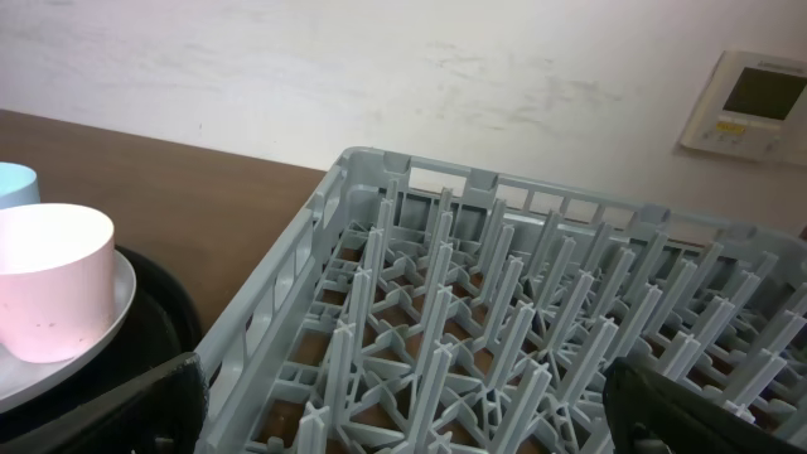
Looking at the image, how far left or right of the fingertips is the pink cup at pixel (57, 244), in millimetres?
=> left: 233
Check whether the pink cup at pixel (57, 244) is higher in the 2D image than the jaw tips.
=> yes
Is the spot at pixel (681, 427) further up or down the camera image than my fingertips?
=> down
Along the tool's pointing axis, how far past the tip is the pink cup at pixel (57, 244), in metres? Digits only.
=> 0.170
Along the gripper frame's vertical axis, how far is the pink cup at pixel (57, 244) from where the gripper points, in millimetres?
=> down: 54
